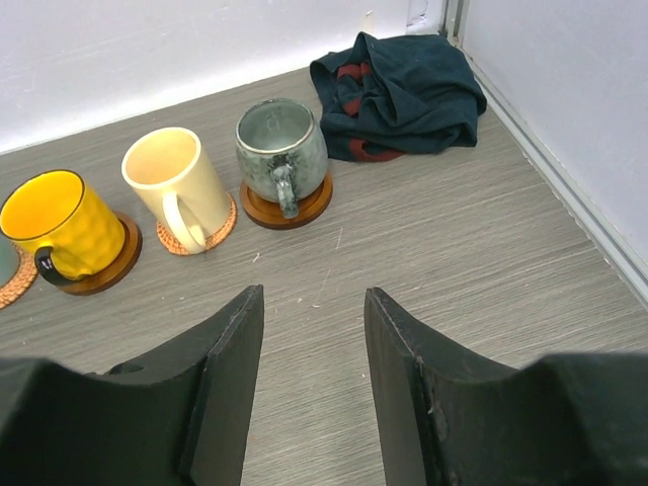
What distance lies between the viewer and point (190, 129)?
55.9 centimetres

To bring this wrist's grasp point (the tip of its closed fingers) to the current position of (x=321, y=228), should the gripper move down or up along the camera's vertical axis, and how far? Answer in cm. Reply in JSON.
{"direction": "up", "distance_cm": 3.9}

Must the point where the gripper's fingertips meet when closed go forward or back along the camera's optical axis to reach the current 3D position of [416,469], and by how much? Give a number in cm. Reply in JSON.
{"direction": "back", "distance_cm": 7.3}

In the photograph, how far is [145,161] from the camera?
0.409m

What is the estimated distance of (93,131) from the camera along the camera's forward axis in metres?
0.586

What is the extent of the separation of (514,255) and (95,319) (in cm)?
43.7

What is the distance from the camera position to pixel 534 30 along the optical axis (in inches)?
17.88

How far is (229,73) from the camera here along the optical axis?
60.1 cm

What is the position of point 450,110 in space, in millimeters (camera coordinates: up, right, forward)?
(155, 149, 449)

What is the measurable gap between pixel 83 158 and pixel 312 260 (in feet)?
1.244

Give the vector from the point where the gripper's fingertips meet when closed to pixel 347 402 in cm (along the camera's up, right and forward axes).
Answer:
(-11.6, 2.7, 19.2)

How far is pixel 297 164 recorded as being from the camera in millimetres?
390

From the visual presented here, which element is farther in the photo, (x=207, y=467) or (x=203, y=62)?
(x=203, y=62)

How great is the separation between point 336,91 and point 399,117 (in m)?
0.113

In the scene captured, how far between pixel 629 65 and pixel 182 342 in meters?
0.446

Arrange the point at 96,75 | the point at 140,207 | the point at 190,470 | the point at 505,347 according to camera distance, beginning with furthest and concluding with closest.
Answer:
the point at 96,75, the point at 140,207, the point at 505,347, the point at 190,470

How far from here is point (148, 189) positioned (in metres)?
0.368

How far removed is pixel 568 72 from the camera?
1.390 ft

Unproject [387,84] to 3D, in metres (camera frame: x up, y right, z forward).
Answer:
(0.176, 0.074, 0.428)

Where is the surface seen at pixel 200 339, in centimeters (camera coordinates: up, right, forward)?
(-2.2, -2.8, 9.4)

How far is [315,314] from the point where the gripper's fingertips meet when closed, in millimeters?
244

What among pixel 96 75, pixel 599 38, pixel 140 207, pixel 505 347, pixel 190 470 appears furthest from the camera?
pixel 96 75

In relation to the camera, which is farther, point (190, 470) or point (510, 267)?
point (510, 267)

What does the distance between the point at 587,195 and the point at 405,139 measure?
211 millimetres

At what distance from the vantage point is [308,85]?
576 mm

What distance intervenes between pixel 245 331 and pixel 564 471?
0.088 metres

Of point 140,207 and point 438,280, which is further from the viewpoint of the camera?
point 140,207
